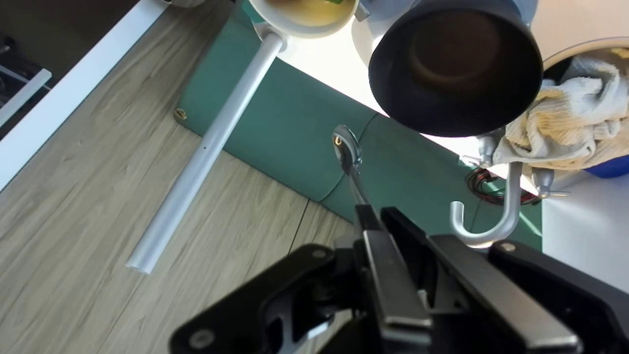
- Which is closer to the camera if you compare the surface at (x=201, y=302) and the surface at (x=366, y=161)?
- the surface at (x=201, y=302)
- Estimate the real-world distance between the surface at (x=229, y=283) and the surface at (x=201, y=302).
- 0.12 metres
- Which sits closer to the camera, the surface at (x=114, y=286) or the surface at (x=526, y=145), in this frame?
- the surface at (x=526, y=145)
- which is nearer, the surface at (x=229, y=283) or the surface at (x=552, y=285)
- the surface at (x=552, y=285)
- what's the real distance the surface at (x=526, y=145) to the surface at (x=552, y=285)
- 0.42 metres
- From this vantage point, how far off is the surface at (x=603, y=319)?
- 0.10 metres
